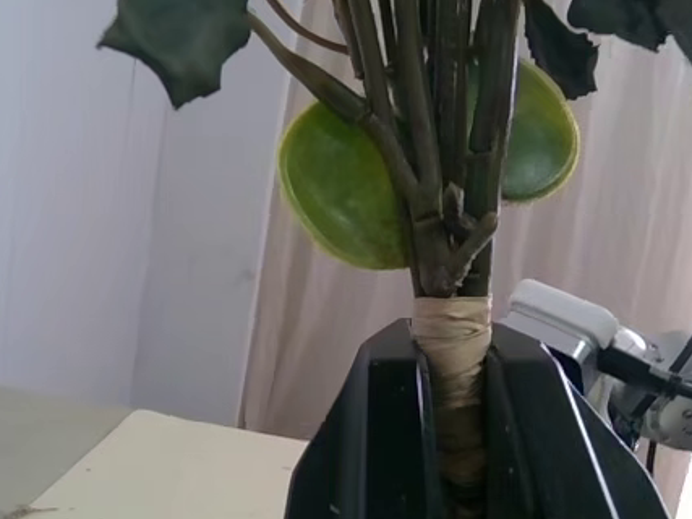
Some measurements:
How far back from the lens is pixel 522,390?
7.3 centimeters
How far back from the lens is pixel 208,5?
9.7 centimeters
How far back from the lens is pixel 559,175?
9.9 centimeters
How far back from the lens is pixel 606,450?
6.5 centimeters
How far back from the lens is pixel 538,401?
7.1 centimeters
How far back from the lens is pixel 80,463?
61.4 centimeters
